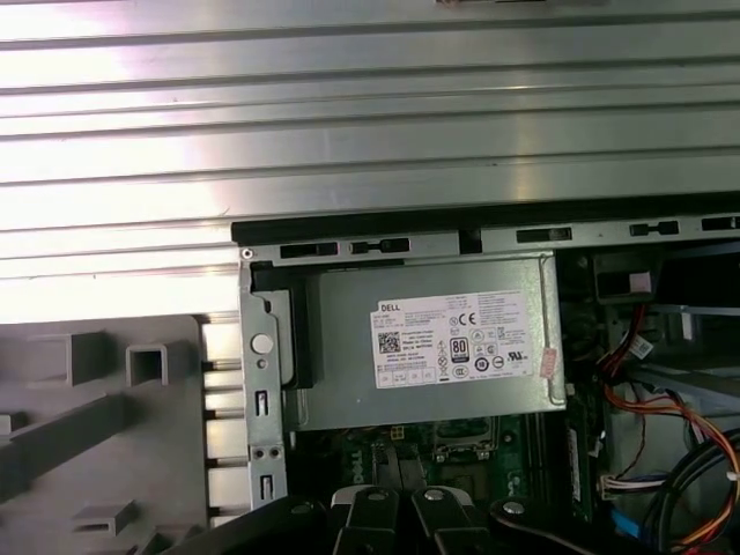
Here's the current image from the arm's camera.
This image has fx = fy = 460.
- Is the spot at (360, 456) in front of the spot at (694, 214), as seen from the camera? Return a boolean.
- false
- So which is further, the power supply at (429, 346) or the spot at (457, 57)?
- the spot at (457, 57)
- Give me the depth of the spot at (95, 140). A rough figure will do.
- 38 cm
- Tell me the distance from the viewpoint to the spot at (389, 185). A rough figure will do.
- 39 cm
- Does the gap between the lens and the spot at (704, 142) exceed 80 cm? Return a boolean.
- false
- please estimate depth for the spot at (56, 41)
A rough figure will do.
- 38 cm
